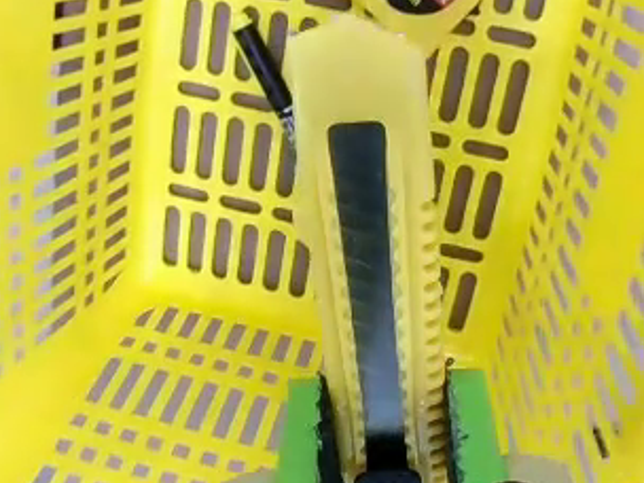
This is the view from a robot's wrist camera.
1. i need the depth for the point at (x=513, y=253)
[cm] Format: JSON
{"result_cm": 35.9}
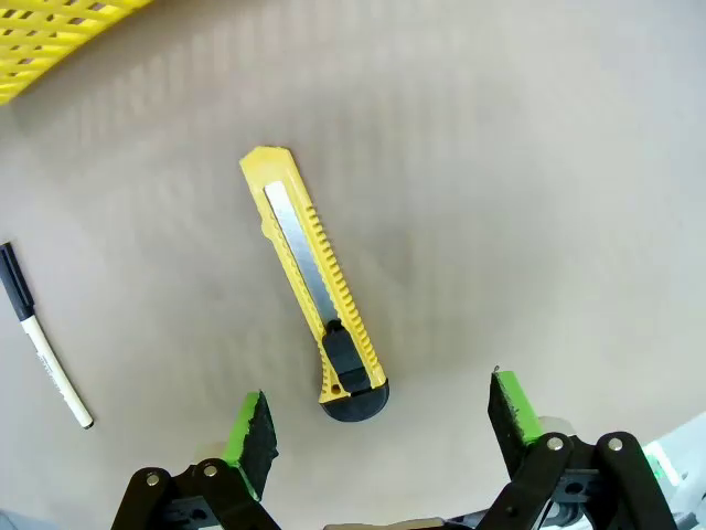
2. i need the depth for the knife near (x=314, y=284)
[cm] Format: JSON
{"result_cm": 18.3}
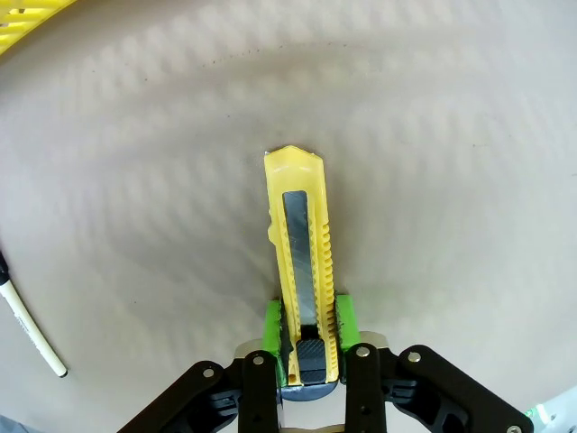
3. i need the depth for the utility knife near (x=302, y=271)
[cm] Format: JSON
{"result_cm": 12.8}
